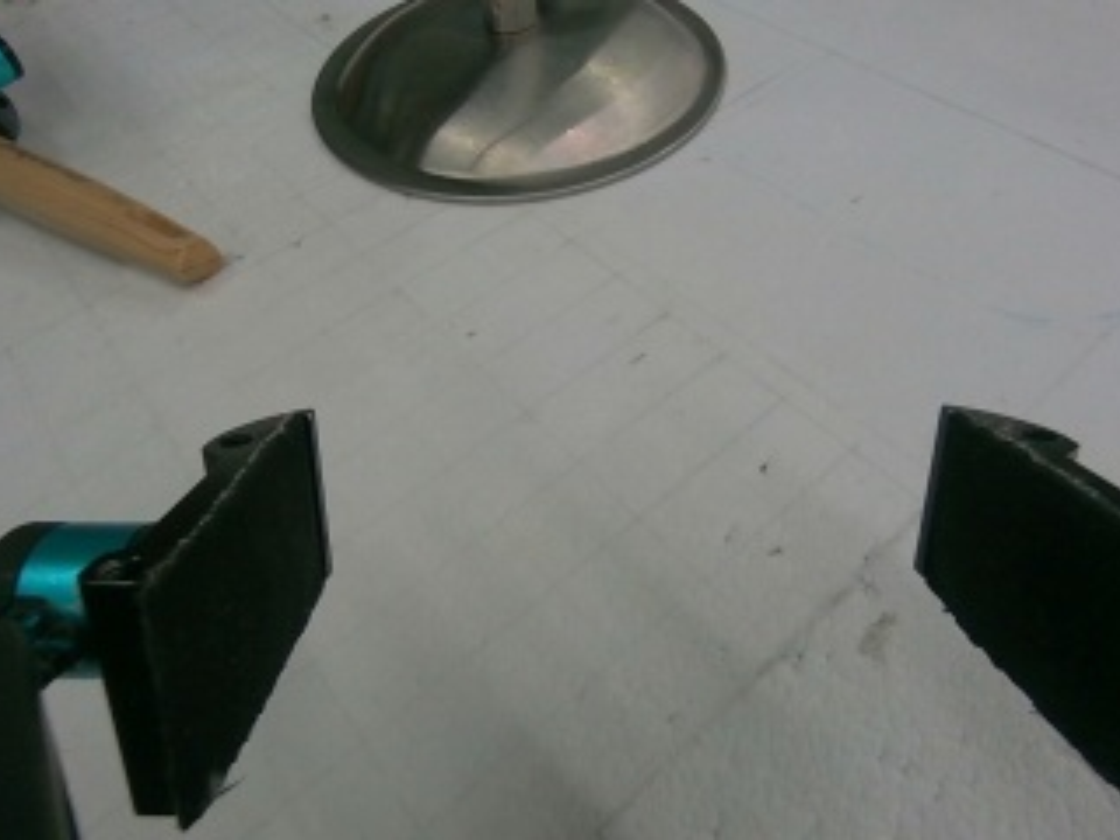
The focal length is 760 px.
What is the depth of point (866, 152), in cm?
23.3
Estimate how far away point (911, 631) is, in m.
0.145
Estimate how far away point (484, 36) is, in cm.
27.1
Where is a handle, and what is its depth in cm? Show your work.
Location: (82, 197)
Opposite edges: (52, 233), (79, 172)
Span in pixels = sqrt((79 - 52)^2 + (233 - 172)^2) = 67 px
Actual span ≈ 2.0 cm
Depth = focal length * actual span / span in pixels = 760 * 2.0 / 67 = 22.7 cm
